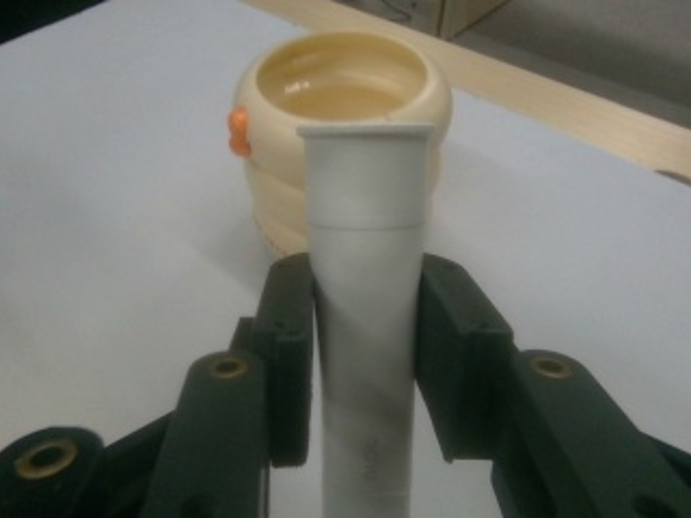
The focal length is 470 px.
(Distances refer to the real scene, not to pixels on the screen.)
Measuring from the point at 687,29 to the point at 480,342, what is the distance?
8.162ft

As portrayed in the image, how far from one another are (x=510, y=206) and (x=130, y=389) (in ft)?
0.809

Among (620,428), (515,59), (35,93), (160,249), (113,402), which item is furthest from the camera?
(515,59)

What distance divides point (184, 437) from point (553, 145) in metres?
0.351

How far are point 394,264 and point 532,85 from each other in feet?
1.378

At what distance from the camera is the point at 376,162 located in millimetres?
70

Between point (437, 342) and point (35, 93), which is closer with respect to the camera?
point (437, 342)

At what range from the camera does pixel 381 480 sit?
85 millimetres

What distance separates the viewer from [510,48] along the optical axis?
1858mm

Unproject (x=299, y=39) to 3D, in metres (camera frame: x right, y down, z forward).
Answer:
(-0.024, -0.112, 0.237)

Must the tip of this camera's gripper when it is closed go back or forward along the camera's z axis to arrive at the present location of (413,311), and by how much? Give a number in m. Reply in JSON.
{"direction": "back", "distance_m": 0.026}

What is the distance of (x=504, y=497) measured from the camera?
0.070 m

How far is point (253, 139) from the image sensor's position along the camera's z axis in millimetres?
205

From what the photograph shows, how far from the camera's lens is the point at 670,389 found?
23.0cm

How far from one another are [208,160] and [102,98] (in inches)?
5.28

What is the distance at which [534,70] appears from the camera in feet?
5.782

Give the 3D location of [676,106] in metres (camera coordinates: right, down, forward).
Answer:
(1.110, -0.511, 1.623)

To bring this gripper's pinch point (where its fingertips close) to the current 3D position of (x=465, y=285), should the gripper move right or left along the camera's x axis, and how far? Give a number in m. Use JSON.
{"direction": "right", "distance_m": 0.018}

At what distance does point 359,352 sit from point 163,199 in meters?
0.262

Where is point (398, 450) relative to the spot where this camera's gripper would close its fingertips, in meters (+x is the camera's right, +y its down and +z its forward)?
(0.007, 0.028, -0.027)

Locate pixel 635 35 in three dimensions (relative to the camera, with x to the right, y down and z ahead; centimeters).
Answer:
(115.5, -89.2, 192.0)

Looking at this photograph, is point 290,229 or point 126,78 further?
point 126,78

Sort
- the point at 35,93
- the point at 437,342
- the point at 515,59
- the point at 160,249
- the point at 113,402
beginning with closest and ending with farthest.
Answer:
the point at 437,342 → the point at 113,402 → the point at 160,249 → the point at 35,93 → the point at 515,59

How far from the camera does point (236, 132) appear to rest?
8.23 inches

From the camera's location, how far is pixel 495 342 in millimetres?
71

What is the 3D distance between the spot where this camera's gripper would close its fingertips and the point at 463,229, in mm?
194

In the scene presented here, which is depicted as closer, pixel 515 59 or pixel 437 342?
pixel 437 342
